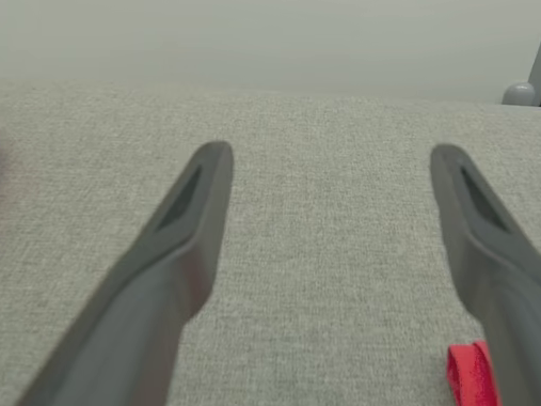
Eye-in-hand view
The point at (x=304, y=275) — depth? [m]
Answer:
roughly 0.226 m
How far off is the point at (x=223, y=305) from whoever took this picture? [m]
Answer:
roughly 0.215 m
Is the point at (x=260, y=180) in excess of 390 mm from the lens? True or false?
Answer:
false
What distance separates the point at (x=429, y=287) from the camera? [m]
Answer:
roughly 0.218 m
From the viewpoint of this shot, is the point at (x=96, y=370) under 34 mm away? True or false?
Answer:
false
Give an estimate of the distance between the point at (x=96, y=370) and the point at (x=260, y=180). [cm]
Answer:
roughly 21.1 cm
